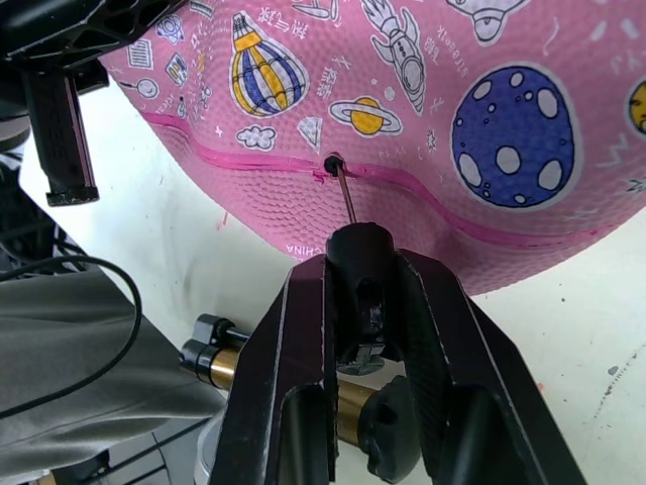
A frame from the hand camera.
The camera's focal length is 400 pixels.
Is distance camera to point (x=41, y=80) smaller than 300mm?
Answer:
yes
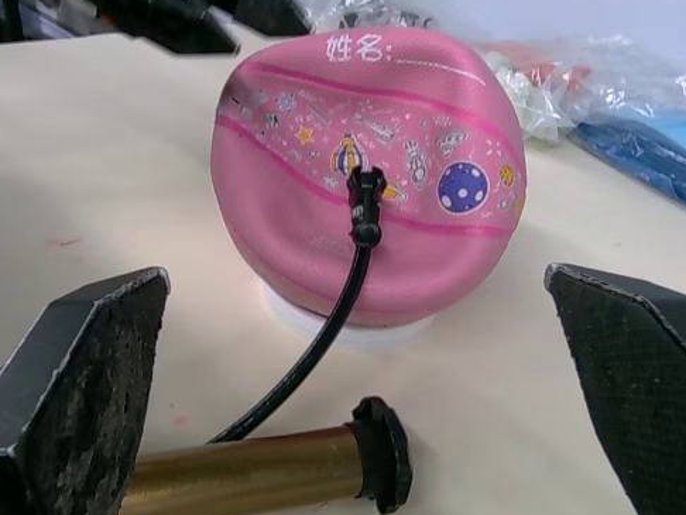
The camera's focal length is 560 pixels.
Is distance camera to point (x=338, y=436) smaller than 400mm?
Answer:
yes
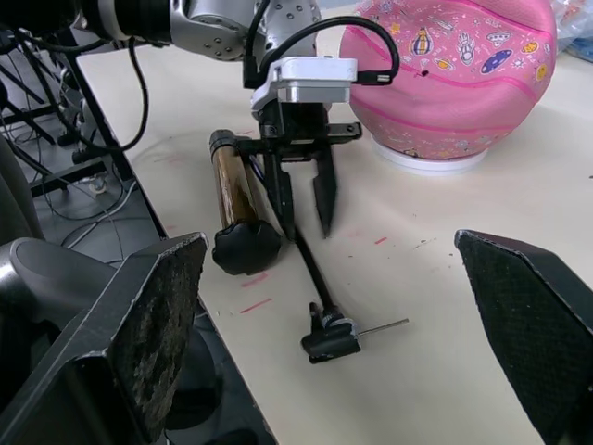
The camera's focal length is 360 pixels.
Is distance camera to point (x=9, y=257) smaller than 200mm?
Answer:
no
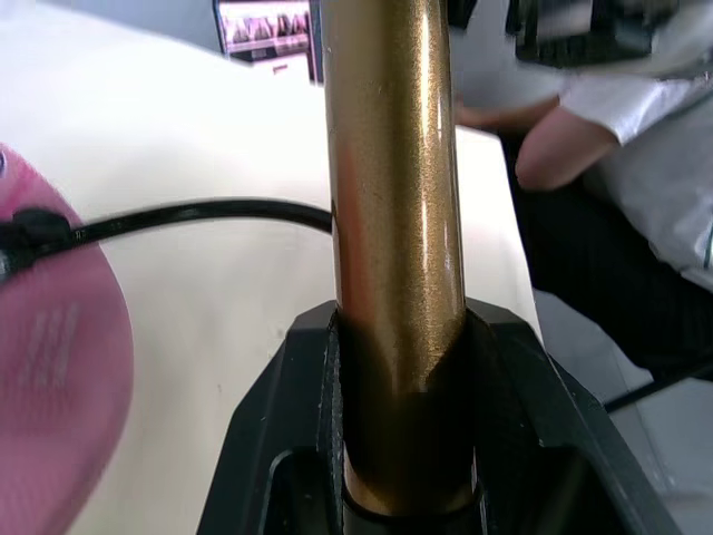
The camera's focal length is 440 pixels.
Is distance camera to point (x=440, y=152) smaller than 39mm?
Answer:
no
